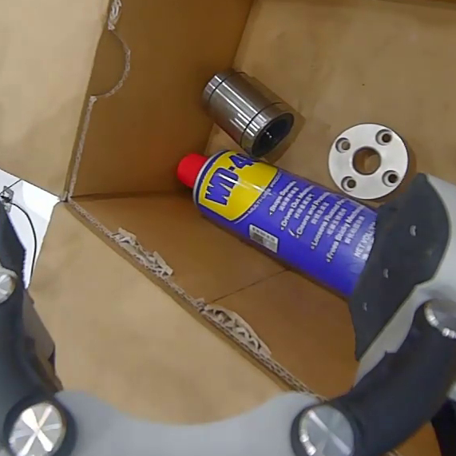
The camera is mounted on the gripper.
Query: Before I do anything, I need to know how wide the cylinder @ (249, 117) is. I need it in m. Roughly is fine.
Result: Around 0.05 meters, I'd say.
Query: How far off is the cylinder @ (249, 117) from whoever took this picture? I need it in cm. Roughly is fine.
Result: The cylinder @ (249, 117) sits about 31 centimeters away.
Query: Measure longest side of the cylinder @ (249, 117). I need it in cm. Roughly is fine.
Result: Around 9 centimeters long.
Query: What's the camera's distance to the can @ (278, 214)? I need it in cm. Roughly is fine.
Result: Approximately 28 centimeters.
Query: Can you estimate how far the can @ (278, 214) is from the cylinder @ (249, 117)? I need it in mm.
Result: Best guess: 84 millimeters.
